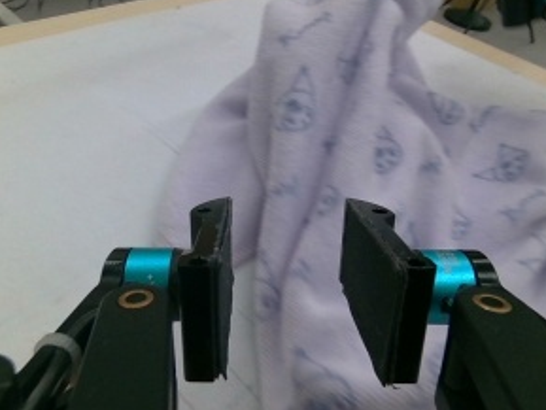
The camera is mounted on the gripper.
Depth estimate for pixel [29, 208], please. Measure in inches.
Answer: 7.3 inches
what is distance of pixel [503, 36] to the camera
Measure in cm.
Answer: 237.7 centimeters
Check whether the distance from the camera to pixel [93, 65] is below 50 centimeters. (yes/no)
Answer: yes
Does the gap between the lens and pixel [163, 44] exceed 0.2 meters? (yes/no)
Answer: yes
